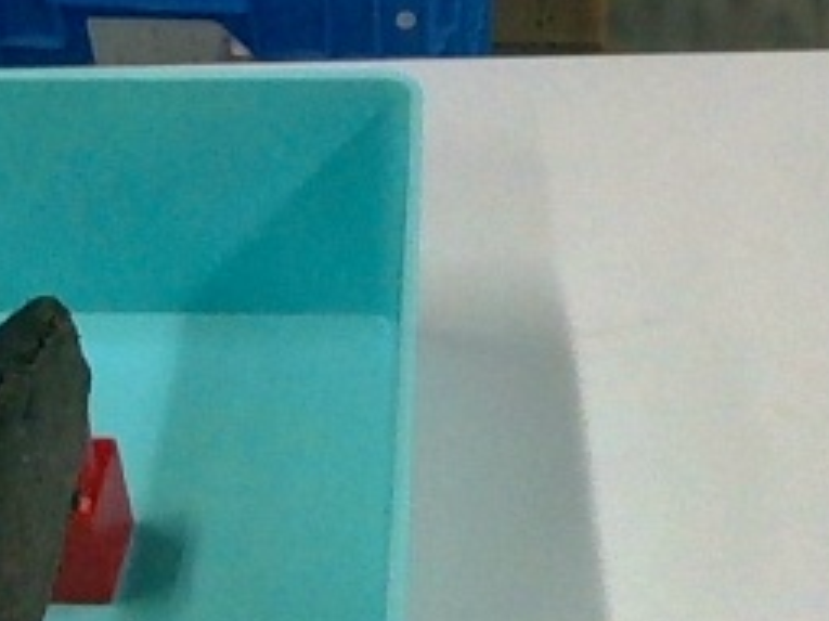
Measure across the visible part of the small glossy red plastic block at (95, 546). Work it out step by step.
Real size ~ 4.2 cm
Edge pixels: (84, 601), (116, 448)
Size in pixels = sqrt((116 - 84)**2 + (601 - 448)**2) = 156 px
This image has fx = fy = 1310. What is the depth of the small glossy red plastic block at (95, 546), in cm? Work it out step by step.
Depth = focal length * real size / size in pixels = 1310 * 4.2 / 156 = 35.3 cm
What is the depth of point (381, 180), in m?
0.421
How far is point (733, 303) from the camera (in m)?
0.485
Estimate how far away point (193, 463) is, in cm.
41.0
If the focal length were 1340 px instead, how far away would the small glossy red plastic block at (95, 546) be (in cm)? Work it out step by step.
Depth = focal length * real size / size in pixels = 1340 * 4.2 / 156 = 36.1 cm
